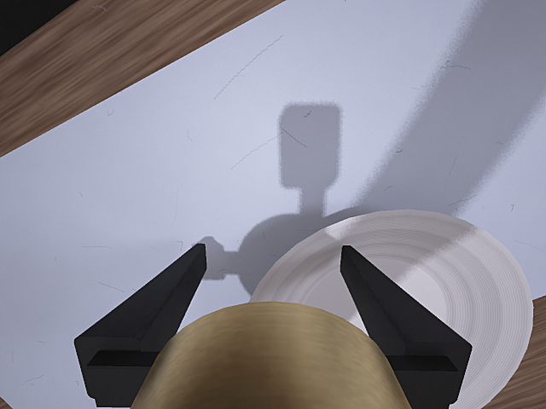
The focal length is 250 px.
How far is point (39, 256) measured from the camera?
0.16 metres

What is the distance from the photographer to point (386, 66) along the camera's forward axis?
13.3cm

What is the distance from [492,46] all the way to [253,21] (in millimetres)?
124

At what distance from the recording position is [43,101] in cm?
13.7

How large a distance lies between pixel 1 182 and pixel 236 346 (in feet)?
0.62

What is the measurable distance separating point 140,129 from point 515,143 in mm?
213

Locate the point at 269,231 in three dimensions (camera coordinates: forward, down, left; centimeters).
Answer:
(15.8, 1.7, 0.2)

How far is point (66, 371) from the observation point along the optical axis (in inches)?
7.42

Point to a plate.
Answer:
(429, 272)

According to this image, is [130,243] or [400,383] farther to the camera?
[130,243]

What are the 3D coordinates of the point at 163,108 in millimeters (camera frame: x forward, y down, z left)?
(138, -52, 60)

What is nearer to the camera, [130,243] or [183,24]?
[183,24]

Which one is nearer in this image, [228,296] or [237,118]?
[237,118]

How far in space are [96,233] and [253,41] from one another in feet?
0.48

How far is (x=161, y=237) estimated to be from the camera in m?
0.16

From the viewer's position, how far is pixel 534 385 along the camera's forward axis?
195 millimetres

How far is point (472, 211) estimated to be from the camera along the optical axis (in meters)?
0.16

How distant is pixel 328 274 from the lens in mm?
162
